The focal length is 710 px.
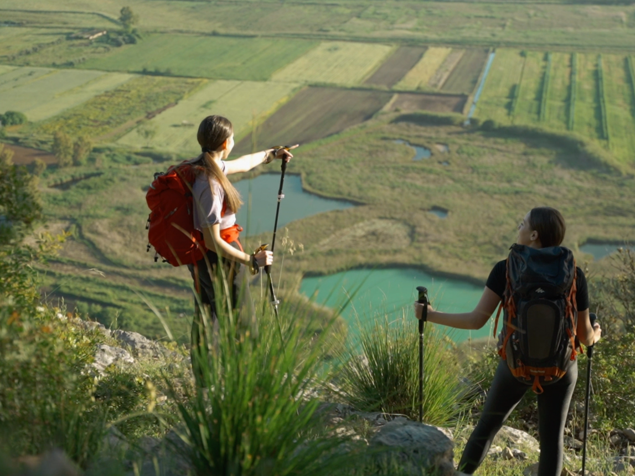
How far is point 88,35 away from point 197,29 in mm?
11043

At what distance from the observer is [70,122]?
164 ft

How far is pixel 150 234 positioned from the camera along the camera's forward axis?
12.9 ft

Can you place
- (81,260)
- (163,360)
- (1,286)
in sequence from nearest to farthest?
(1,286)
(163,360)
(81,260)

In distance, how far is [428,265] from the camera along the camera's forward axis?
34051mm

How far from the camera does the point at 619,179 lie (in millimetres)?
42610

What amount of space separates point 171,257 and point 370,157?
145 ft

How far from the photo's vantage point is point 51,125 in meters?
49.7

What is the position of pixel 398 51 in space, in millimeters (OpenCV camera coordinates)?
(7762, -17866, 67443)

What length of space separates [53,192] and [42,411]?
42279 millimetres

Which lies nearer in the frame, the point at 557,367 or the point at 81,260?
the point at 557,367

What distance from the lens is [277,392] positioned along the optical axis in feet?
9.32

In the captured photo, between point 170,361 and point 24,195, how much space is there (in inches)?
106

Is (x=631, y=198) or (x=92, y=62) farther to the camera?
(x=92, y=62)

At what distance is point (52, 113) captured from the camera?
170 feet

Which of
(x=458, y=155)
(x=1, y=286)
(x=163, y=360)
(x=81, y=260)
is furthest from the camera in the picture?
(x=458, y=155)

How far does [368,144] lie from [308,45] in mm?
23577

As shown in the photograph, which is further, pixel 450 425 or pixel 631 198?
pixel 631 198

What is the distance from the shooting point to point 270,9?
79493 millimetres

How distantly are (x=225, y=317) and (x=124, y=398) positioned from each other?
178 centimetres

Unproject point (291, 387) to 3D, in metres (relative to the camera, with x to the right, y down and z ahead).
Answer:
(-0.10, 0.61, 2.88)

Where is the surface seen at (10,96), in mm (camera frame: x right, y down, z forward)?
(-22476, -10387, 53085)

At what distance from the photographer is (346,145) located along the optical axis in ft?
161
